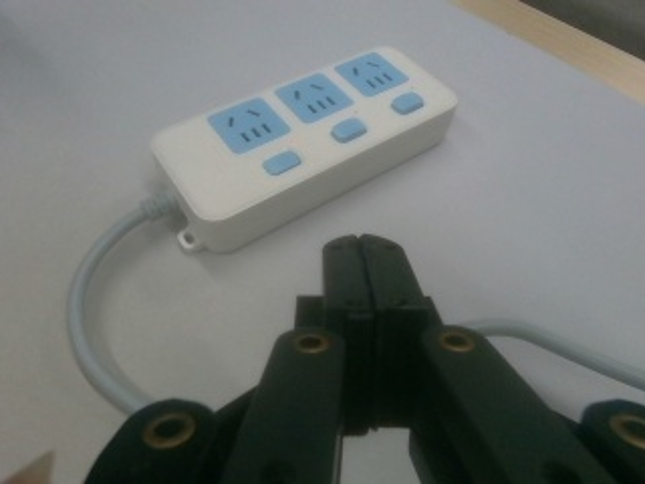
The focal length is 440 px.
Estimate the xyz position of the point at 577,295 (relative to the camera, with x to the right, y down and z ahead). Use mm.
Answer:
(128, 27, 220)

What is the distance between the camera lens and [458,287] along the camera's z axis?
219 millimetres

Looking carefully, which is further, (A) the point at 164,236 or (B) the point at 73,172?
(B) the point at 73,172

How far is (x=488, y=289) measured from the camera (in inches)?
8.64

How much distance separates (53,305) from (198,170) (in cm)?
9.2

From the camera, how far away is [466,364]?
0.07 meters

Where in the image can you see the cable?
(81,329)

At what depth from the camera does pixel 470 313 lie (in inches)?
8.33

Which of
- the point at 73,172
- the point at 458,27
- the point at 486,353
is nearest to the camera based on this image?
the point at 486,353

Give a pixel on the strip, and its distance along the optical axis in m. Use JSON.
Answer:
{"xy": [307, 160], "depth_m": 0.221}

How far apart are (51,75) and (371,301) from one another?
309 millimetres

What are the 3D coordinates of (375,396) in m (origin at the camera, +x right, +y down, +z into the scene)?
(0.010, 0.029, 0.081)

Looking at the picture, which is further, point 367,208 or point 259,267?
point 367,208

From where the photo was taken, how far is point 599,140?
28.5 centimetres

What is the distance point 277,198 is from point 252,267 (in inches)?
1.45

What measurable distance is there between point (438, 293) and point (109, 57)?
0.901 ft

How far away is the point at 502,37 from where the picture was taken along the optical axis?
1.140ft

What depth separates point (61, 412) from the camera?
17.6cm

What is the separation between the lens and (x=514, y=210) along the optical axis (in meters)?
0.25
